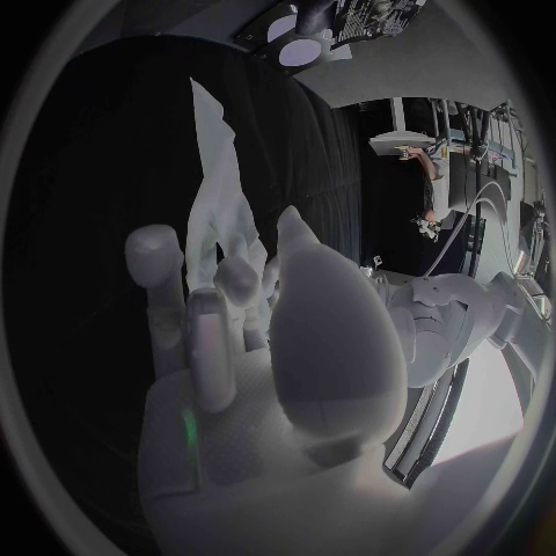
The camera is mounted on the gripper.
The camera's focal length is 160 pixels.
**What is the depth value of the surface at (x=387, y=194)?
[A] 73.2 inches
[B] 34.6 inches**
[A]

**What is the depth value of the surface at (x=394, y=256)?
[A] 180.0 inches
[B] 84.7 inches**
[B]

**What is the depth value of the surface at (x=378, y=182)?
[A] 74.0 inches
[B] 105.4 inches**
[A]

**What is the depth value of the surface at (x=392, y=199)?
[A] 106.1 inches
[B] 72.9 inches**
[B]

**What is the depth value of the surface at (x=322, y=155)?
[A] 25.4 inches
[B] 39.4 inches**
[B]

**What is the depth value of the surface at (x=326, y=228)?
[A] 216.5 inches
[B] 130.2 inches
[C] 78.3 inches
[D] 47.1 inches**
[D]

